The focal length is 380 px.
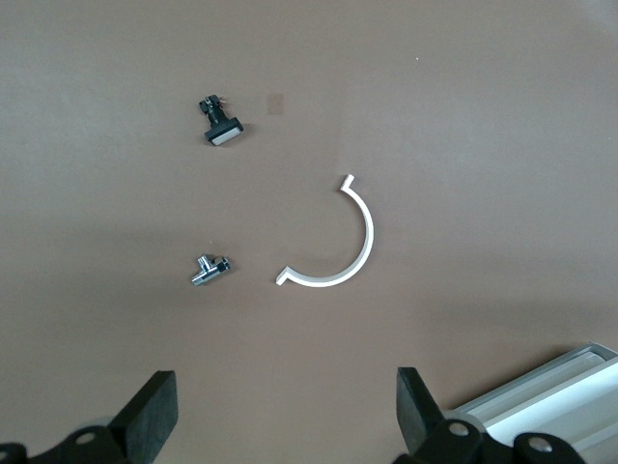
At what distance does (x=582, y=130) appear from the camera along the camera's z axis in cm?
56.1

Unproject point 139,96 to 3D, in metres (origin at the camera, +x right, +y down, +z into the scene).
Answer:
(-0.244, -0.198, 0.525)

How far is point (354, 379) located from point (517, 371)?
272mm

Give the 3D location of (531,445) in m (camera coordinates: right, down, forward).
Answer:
(0.056, 0.053, 0.095)

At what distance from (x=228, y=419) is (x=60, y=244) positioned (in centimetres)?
37.6

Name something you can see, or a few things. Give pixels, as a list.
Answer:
- white C-shaped ring (369, 237)

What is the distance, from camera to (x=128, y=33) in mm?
512

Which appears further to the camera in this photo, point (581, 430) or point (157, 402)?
point (581, 430)

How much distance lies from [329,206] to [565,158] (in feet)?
1.208

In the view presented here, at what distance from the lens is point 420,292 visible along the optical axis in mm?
589

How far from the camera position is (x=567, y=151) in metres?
0.565

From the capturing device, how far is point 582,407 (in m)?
0.527

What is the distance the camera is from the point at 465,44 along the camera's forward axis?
1.758ft

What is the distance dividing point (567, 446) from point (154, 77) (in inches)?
22.98

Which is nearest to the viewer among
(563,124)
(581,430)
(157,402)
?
(157,402)

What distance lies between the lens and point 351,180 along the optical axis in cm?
54.5

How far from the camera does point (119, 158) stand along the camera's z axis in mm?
537

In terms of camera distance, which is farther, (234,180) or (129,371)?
(129,371)
